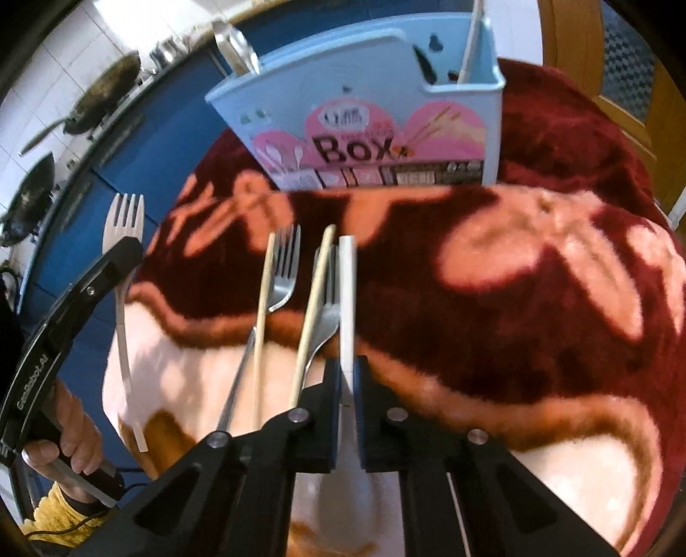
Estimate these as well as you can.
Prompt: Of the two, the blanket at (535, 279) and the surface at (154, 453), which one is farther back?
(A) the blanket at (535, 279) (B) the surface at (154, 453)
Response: B

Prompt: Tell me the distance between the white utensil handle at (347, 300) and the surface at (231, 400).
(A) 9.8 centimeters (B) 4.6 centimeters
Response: A

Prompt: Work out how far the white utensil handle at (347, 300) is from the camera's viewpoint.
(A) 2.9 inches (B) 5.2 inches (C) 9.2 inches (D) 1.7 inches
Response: B

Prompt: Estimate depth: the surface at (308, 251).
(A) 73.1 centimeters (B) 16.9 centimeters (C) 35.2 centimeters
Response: B

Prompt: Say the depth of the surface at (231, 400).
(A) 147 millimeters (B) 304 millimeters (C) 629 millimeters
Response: A

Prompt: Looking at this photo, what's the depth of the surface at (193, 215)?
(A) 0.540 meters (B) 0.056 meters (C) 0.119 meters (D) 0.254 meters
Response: D

